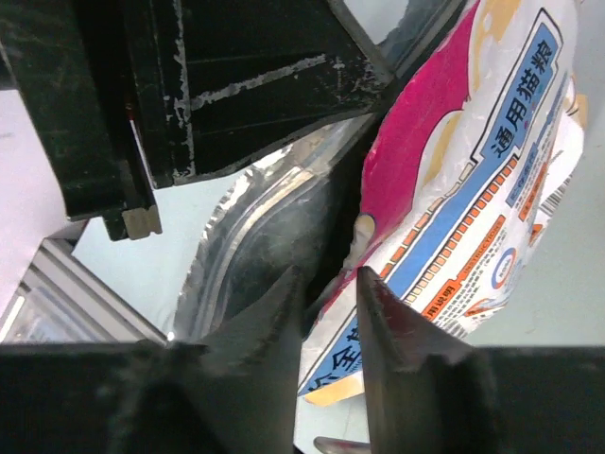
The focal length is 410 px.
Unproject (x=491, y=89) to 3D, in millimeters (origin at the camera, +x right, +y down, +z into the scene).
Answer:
(70, -51, 146)

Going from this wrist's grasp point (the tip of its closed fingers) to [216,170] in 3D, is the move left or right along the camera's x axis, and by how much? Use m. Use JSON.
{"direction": "left", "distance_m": 0.034}

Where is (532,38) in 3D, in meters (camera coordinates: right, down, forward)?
(0.089, -0.073, 0.150)

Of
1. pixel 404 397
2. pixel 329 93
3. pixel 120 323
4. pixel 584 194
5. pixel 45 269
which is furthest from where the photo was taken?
pixel 45 269

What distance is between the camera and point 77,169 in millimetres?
89

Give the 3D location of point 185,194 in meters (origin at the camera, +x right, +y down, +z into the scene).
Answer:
(-0.143, -0.040, 0.514)

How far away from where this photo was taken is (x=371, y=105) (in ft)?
0.442

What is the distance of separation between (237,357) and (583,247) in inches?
15.30

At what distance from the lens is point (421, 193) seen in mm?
150

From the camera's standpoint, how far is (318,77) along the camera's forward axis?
117 mm

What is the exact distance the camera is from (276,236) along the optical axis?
152 mm

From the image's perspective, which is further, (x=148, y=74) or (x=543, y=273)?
(x=543, y=273)

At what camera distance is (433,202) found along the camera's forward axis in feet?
0.512

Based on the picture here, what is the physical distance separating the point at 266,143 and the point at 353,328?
0.092 meters

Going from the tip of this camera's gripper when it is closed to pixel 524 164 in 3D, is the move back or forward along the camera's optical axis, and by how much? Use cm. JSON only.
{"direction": "forward", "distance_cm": 2.6}

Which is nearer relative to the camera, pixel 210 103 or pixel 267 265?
pixel 210 103

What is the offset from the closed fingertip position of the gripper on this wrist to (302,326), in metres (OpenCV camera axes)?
(-0.010, 0.021, 0.009)

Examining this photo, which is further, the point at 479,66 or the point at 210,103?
the point at 479,66

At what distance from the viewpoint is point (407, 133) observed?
134 mm

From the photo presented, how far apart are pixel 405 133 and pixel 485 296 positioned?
0.125m

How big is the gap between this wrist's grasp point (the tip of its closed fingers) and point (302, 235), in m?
0.019

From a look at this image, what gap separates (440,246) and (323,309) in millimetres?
58

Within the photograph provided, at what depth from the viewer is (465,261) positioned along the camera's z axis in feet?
0.606

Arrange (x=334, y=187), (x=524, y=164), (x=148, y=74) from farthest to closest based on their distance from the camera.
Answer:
(x=524, y=164)
(x=334, y=187)
(x=148, y=74)

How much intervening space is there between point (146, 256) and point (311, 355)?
407 mm

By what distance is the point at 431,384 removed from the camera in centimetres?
4.3

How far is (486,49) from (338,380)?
154 millimetres
